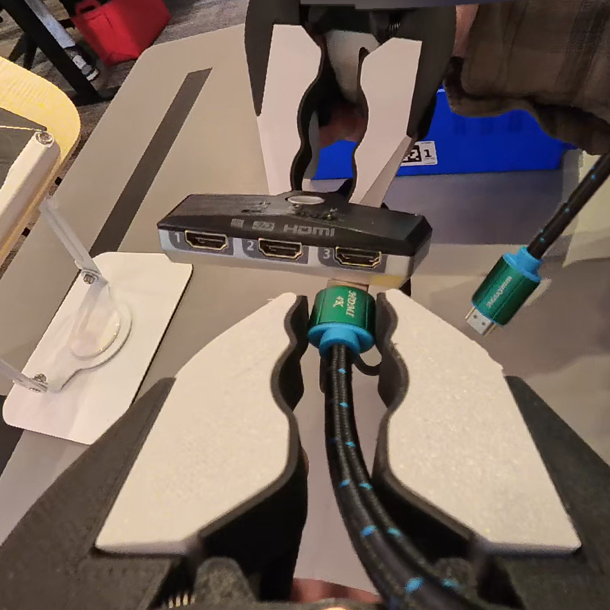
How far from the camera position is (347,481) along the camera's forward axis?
0.08 m

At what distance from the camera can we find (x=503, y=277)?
0.600ft

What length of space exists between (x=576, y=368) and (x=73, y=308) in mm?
533

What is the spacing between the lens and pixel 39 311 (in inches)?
22.82

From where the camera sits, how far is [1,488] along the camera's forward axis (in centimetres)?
44.9

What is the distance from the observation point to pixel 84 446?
1.449ft

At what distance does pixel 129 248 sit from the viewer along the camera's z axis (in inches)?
23.01

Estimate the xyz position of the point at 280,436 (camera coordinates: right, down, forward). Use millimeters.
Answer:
(-4, 24, 78)

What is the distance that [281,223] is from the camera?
157 millimetres

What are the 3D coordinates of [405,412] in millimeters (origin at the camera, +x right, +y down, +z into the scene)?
(19, 20, 81)

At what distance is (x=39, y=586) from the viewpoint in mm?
58

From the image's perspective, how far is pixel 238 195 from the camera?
0.18m

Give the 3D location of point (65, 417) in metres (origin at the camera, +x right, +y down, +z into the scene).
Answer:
(-0.240, 0.116, 0.465)
